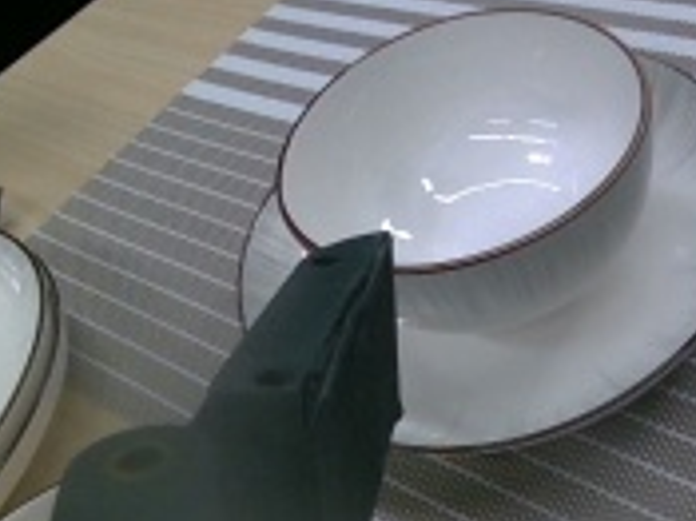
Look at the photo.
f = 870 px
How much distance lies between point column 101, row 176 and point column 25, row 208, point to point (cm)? The distance is about 4.0 cm.
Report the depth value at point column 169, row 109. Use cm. The depth is 47.4 cm.
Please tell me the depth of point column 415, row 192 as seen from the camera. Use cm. 29.1 cm, roughly.
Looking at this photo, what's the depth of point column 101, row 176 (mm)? 453 mm or so.
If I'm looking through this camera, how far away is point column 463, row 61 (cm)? It's 30.1 cm away.
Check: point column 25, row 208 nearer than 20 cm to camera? nope
